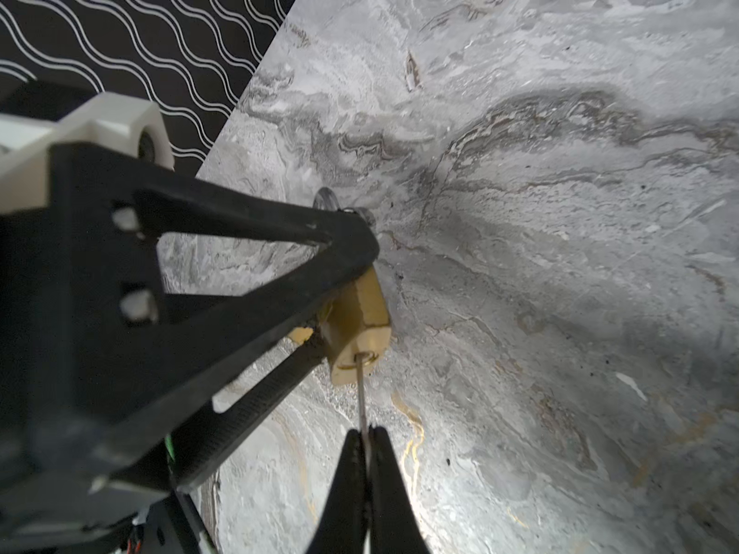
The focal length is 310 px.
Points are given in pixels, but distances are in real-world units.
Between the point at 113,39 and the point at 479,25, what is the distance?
44.5cm

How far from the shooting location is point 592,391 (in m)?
0.160

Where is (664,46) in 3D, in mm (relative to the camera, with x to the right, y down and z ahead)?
(183, -134, 191)

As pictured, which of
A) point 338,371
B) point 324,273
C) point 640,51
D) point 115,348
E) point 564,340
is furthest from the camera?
point 640,51

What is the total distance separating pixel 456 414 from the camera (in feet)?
0.616

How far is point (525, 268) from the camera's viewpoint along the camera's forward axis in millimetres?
193

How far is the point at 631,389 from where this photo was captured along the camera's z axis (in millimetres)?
153

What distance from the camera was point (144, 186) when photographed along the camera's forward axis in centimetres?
7.2

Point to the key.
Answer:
[360, 393]

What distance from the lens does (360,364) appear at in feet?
0.342

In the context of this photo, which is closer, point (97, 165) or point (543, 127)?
point (97, 165)

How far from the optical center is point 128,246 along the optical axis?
6.2cm

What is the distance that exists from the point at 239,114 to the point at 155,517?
1.462ft

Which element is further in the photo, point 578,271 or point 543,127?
point 543,127

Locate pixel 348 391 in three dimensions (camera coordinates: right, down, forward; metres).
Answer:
(-0.016, 0.077, 0.226)

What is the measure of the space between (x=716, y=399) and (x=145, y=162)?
0.757 feet

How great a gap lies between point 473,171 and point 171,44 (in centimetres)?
47.2

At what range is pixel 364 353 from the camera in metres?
0.102
